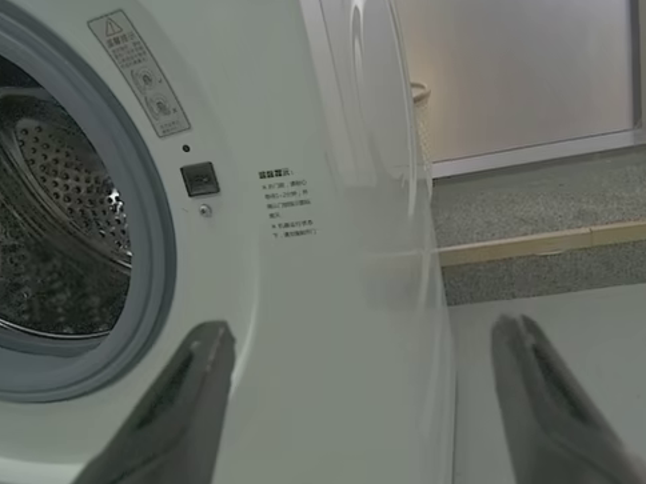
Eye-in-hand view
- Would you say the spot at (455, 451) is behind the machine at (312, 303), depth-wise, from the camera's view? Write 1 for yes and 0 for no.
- 1
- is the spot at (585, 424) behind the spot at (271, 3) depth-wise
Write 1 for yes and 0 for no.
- 0
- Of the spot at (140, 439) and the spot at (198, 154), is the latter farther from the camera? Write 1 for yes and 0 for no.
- 1
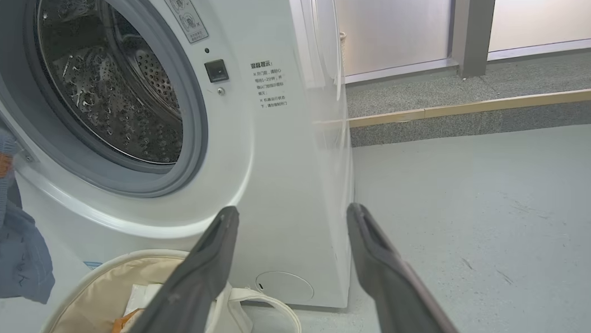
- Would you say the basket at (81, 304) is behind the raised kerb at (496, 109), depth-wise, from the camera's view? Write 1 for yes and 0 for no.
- 0
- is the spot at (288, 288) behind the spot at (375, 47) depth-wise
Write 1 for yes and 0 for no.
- 0
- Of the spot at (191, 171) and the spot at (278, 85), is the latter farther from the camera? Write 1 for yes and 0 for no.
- 0
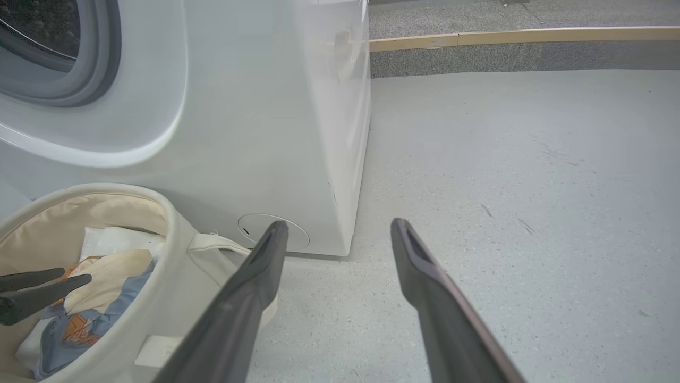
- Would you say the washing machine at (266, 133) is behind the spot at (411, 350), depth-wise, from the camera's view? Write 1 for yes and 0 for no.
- 0
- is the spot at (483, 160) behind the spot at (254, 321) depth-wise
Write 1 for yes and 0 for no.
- 1
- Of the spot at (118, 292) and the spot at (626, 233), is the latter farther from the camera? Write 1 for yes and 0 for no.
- 1
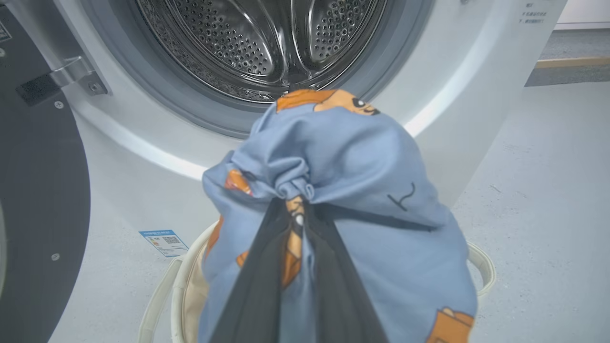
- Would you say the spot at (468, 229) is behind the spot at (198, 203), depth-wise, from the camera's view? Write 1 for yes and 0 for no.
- 1
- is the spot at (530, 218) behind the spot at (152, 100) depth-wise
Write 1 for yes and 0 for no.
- 1
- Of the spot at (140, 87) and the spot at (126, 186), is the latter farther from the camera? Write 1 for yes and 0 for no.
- 1
